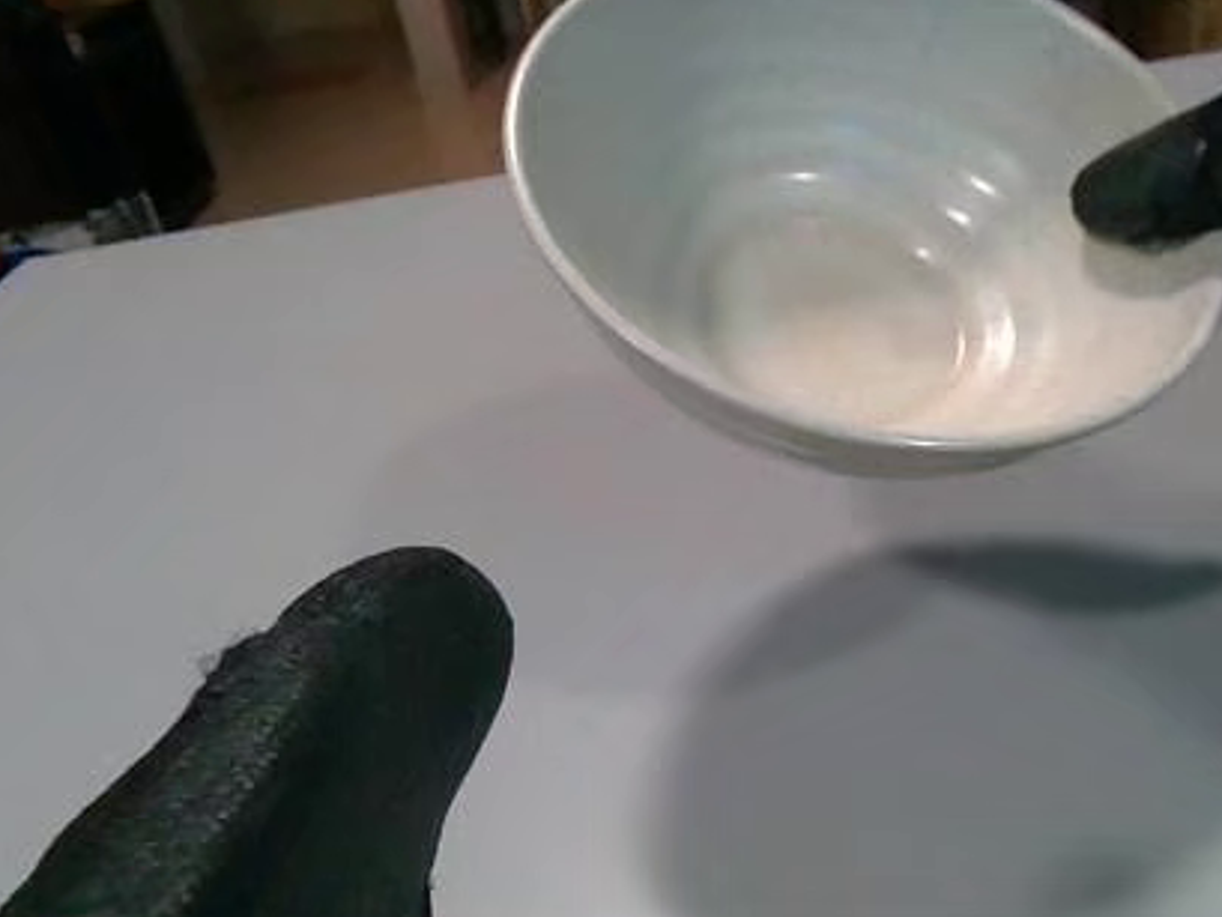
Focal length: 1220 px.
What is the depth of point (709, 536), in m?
0.360
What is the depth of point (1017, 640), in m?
0.310
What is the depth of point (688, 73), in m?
0.297
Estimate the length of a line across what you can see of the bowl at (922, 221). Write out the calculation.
Physical size ≈ 15.4 cm
Opposite edges: (513, 91), (1216, 315)
Size in the image = sqrt((1216 - 513)^2 + (315 - 91)^2) = 738 px
